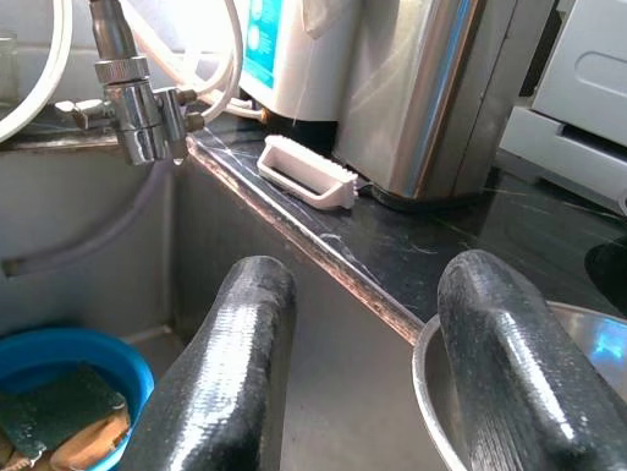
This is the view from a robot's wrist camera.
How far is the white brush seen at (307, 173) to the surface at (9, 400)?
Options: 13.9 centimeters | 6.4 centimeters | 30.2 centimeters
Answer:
30.2 centimeters
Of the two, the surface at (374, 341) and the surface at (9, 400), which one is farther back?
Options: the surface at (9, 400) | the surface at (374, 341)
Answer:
the surface at (9, 400)
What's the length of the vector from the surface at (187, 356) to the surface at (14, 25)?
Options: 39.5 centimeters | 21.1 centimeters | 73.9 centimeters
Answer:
39.5 centimeters
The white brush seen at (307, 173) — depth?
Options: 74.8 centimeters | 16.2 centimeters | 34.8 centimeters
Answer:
34.8 centimeters
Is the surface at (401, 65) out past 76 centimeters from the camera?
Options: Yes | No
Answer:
No
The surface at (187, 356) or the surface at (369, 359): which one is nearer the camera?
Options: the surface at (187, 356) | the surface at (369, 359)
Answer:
the surface at (187, 356)
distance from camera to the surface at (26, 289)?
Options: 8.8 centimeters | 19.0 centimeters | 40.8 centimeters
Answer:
40.8 centimeters
